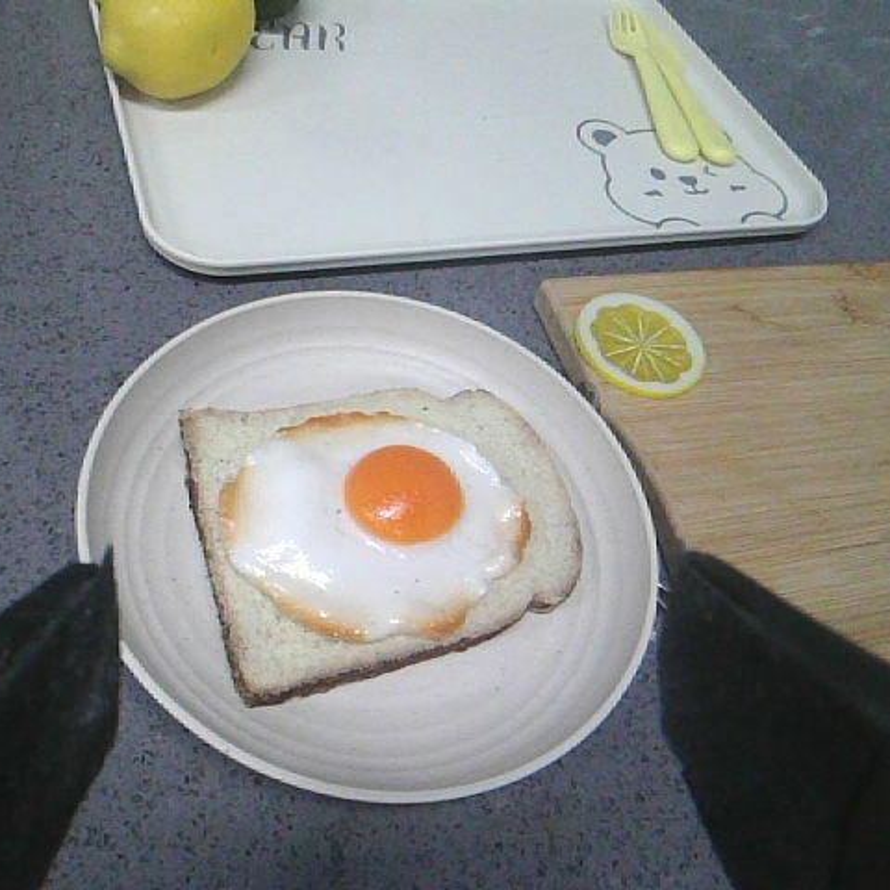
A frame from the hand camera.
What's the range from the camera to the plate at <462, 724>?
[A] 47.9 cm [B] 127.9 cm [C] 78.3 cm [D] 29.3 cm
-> D
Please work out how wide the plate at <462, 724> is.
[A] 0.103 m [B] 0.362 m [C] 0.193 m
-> C
